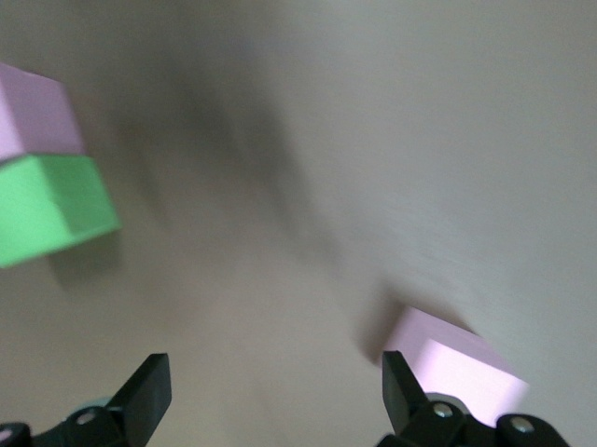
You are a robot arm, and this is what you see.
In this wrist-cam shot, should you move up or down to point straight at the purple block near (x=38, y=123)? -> Up, in the image.
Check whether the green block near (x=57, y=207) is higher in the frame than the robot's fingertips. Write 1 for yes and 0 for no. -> 1.
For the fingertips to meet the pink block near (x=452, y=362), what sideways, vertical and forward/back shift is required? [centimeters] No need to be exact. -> The move is 11 cm to the right, 3 cm down and 6 cm forward.
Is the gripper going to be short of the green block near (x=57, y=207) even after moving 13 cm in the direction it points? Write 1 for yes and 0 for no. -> 0
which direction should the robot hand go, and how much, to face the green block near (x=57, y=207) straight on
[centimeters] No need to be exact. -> 16 cm to the left and 6 cm up in the end effector's frame.
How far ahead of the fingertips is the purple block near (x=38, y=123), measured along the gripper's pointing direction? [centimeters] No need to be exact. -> Looks like 11 cm.
